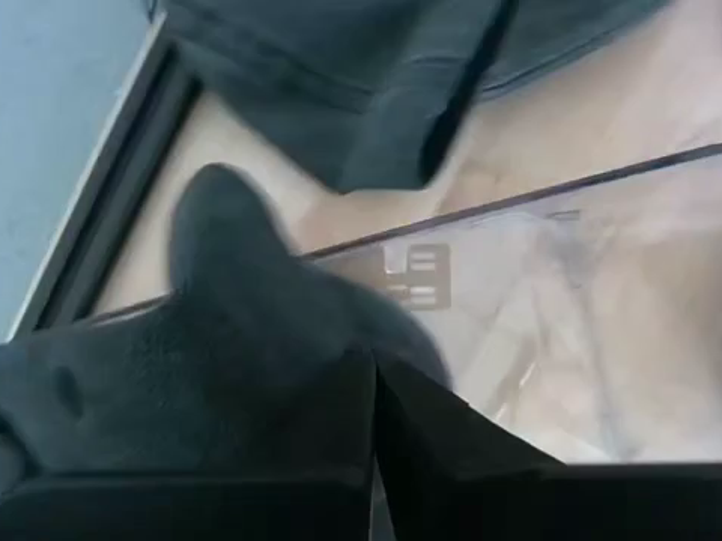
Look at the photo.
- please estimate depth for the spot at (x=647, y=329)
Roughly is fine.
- 9 inches
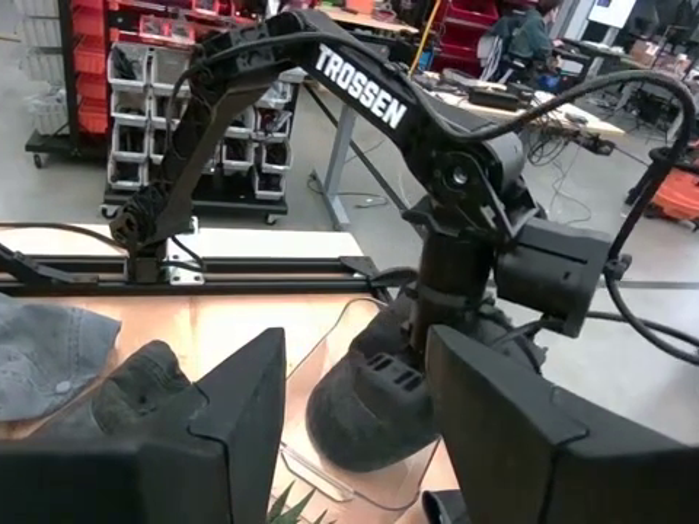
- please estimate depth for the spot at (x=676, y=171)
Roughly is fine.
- 151 inches
